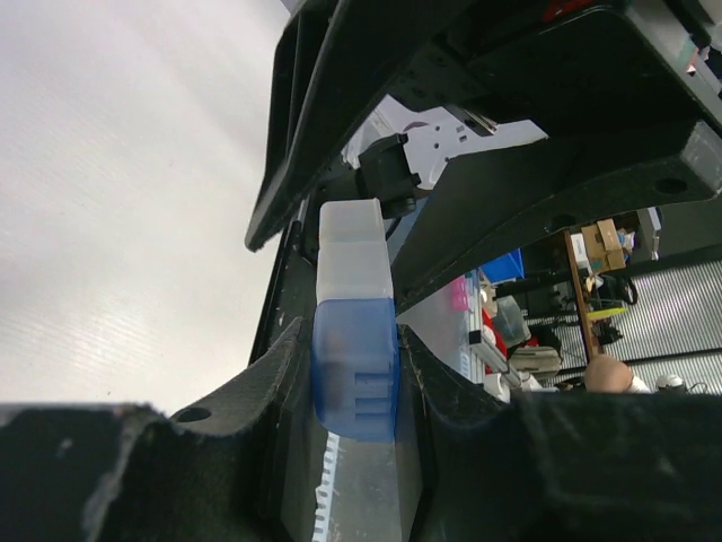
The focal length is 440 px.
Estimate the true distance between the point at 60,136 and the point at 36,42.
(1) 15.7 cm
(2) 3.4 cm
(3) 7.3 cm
3
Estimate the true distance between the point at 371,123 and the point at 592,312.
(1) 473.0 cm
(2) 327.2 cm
2
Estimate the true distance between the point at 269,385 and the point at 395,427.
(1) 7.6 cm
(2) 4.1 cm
2
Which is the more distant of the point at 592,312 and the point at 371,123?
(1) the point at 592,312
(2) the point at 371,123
1
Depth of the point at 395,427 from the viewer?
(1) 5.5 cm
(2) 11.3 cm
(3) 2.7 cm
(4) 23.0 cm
2
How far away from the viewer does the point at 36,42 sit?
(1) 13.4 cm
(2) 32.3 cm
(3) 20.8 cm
2
